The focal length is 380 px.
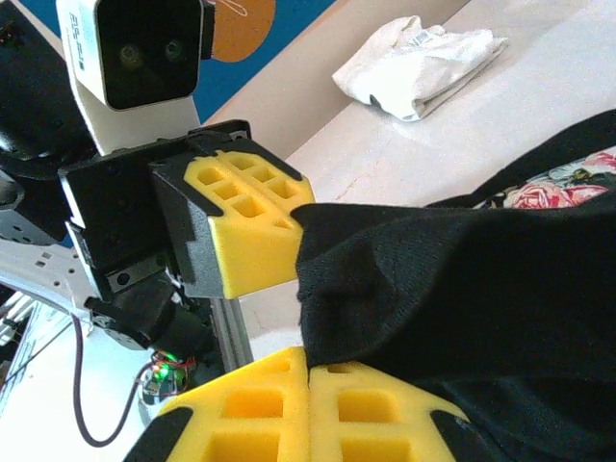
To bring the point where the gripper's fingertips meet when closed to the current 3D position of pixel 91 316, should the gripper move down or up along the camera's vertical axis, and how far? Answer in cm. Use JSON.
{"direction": "down", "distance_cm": 5.8}

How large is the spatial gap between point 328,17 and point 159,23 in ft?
1.989

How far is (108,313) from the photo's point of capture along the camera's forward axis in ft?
1.302

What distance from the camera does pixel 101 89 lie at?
0.466 feet

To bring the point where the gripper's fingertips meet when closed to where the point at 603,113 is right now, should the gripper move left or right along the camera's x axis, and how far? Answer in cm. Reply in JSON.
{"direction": "right", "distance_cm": 27.2}

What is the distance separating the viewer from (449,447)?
54 millimetres

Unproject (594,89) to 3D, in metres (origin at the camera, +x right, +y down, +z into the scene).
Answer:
(0.291, -0.143, 0.378)

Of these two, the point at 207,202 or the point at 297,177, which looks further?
the point at 297,177

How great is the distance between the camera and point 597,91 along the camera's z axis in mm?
373

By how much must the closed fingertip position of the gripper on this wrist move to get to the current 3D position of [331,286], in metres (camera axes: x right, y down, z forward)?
(0.005, -0.020, 0.003)

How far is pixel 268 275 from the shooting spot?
0.140 meters

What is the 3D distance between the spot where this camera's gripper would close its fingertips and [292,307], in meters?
0.357

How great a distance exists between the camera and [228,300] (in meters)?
0.534

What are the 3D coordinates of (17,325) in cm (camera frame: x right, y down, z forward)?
(-82.4, 27.1, 107.0)

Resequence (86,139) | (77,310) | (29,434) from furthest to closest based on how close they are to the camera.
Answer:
(29,434) → (77,310) → (86,139)

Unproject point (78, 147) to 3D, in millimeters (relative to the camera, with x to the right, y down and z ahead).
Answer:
(-126, -46, 208)

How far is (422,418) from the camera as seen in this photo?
0.200ft

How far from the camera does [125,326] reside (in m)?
0.406

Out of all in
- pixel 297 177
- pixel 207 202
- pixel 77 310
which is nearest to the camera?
pixel 207 202

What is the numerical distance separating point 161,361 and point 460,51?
0.560 meters

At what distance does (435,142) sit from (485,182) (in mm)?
116

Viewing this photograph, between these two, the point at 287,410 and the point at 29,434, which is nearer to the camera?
the point at 287,410

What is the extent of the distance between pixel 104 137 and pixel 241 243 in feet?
0.272

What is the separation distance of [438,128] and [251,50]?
0.355m

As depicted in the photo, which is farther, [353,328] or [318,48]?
[318,48]

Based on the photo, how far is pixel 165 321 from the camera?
1.455 ft
